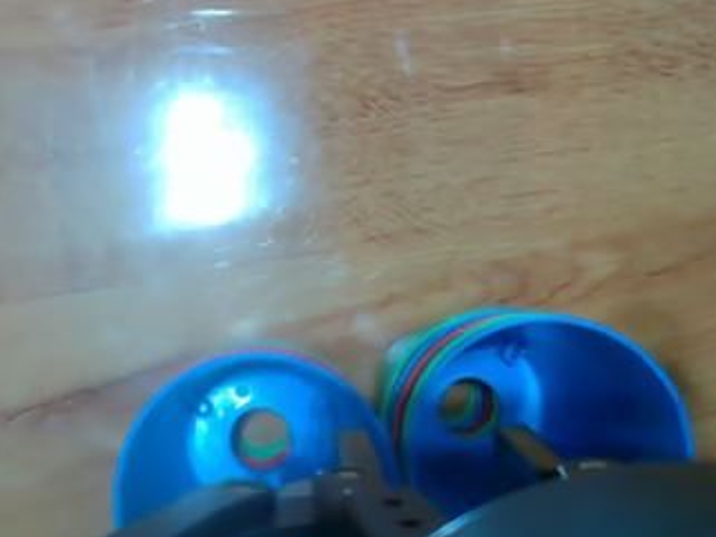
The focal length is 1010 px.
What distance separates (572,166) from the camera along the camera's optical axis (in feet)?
1.38

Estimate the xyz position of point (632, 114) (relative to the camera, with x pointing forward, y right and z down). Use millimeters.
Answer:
(423, 112, -63)

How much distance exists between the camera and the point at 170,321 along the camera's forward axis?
0.41m

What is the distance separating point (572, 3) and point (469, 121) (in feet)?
0.21

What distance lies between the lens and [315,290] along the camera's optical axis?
16.17 inches

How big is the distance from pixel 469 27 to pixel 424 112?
0.130ft

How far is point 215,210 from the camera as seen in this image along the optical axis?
0.41 m

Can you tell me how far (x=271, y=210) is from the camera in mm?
409

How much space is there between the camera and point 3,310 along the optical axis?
15.66 inches

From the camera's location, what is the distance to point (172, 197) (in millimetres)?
405

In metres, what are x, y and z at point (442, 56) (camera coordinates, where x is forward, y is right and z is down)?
(0.416, 0.035, -0.087)

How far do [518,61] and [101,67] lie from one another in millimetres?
171

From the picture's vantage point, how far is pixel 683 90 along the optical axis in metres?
0.43

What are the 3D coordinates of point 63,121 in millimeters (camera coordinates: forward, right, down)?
(400, -120, -60)

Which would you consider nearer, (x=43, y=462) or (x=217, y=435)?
(x=217, y=435)

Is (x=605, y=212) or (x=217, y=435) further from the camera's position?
(x=605, y=212)

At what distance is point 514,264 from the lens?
1.374ft

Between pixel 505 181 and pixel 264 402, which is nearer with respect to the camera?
pixel 264 402

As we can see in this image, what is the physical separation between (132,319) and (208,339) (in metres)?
0.03

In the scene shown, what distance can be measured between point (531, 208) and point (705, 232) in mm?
71

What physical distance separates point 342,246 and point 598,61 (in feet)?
0.43
